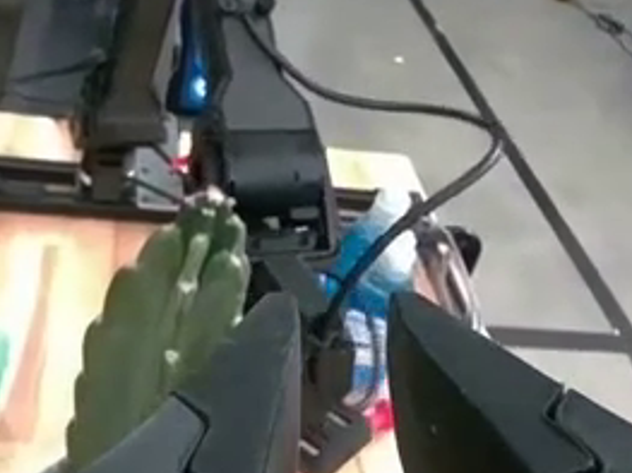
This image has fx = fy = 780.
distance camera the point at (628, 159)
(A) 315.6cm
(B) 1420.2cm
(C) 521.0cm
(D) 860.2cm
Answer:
(A) 315.6cm
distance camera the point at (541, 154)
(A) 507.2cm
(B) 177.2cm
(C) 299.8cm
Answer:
(C) 299.8cm
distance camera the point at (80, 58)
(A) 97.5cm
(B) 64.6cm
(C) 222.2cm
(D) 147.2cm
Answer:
(C) 222.2cm
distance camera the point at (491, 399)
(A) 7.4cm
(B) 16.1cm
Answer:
(A) 7.4cm
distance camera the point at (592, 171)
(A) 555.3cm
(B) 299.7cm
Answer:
(B) 299.7cm
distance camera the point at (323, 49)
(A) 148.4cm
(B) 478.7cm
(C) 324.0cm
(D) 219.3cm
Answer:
(C) 324.0cm
